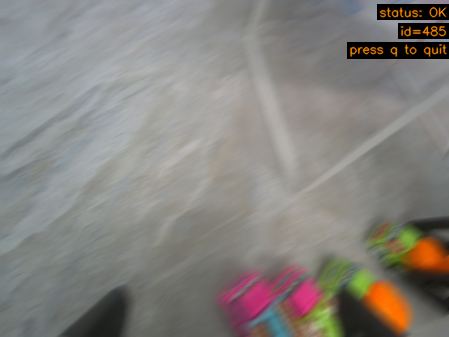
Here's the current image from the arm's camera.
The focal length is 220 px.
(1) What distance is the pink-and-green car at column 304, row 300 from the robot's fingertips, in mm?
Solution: Distance is 66 millimetres.
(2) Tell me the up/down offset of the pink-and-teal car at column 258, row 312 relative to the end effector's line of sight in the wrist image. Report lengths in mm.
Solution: I'd say 35 millimetres down.
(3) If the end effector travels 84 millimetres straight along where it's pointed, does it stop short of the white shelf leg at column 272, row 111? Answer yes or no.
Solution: yes
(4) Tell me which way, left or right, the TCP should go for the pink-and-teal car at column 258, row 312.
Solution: Right, that's it.
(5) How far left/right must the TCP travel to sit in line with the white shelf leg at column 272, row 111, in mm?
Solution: Probably 47 millimetres right.
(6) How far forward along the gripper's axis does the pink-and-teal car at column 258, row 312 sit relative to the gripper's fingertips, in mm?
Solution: Roughly 16 millimetres ahead of the tips.
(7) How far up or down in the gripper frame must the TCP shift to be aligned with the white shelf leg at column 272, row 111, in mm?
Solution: Should be 38 millimetres up.
